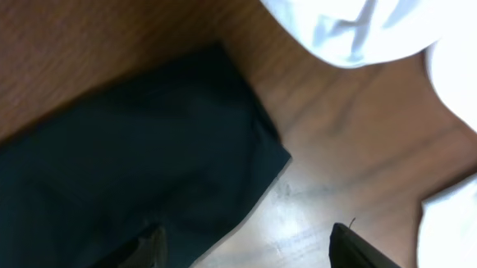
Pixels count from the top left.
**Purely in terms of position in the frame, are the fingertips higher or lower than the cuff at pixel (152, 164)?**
Lower

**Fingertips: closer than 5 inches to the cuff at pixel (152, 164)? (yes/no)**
Yes

